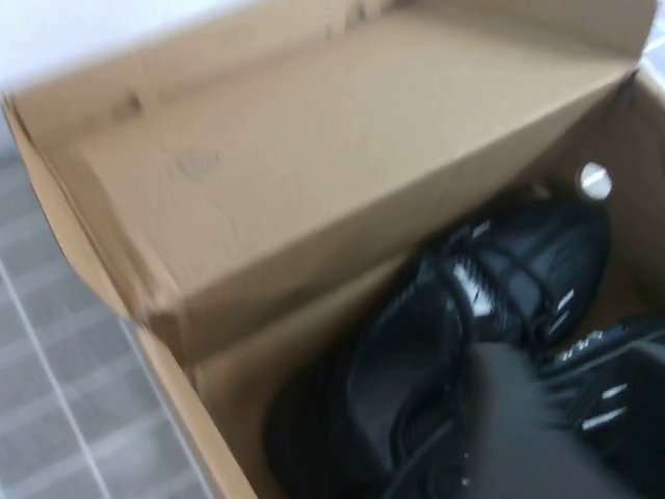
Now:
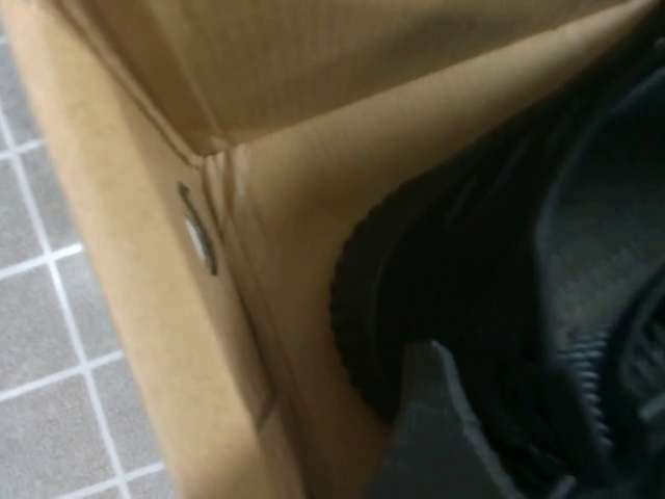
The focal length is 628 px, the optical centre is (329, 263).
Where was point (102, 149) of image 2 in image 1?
[175, 380]
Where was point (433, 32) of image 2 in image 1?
[291, 296]
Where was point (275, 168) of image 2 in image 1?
[218, 376]
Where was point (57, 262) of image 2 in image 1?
[96, 461]
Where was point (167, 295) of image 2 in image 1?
[207, 429]
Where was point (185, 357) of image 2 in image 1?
[218, 451]
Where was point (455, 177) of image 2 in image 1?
[316, 363]
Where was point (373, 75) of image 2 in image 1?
[265, 319]
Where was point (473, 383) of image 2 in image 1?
[334, 453]
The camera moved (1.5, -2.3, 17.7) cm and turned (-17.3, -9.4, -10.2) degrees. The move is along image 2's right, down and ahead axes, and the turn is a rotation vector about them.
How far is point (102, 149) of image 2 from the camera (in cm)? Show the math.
Match in image 1: (175, 380)
Lens distortion: small
Without the rotation = (175, 380) rotated by (17.3, 9.4, 10.2) degrees = (281, 170)
Disparity in x = 281 - 102 = 179 px
Pixels from centre = 281 - 329 = -48 px
Depth = (focal length × move right - pixels from centre × move ahead) / disparity = (628 × 1.5 - (-48) × 17.7) / 179 = (942 - (-849.6)) / 179 = 1791.6 / 179 = 10.0 cm
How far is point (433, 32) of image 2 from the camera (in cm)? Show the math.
Match in image 1: (291, 296)
Lens distortion: small
Without the rotation = (291, 296) rotated by (17.3, 9.4, 10.2) degrees = (407, 105)
Disparity in y = 105 - 32 = 73 px
Pixels from centre = 105 - 263 = -158 px
Depth = (focal length × move down - pixels from centre × move ahead) / disparity = (628 × (-2.3) - (-158) × 17.7) / 73 = (-1444.4 - (-2796.6)) / 73 = 1352.2 / 73 = 18.5 cm
